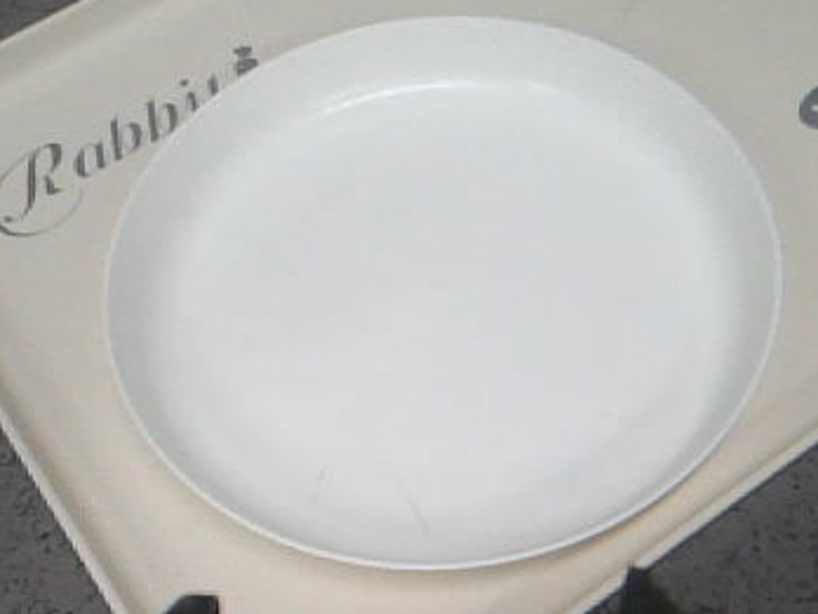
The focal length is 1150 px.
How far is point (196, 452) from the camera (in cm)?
30.7
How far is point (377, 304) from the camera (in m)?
0.330
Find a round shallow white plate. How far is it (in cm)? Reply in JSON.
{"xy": [443, 283], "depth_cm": 33.2}
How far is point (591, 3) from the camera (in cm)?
38.4
